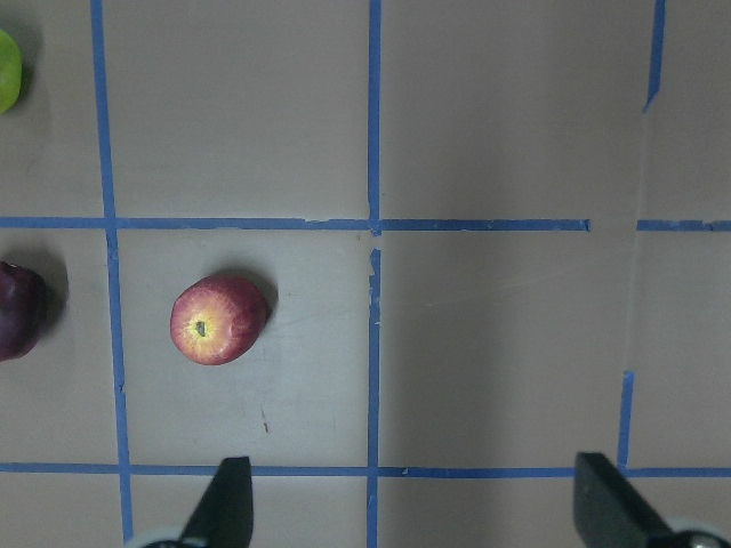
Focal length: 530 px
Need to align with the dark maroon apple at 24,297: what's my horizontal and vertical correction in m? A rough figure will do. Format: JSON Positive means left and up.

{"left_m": 0.30, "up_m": 0.01}

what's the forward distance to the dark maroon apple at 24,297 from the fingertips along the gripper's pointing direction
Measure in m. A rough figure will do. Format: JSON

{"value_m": 0.28}

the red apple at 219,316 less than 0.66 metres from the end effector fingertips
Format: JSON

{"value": true}

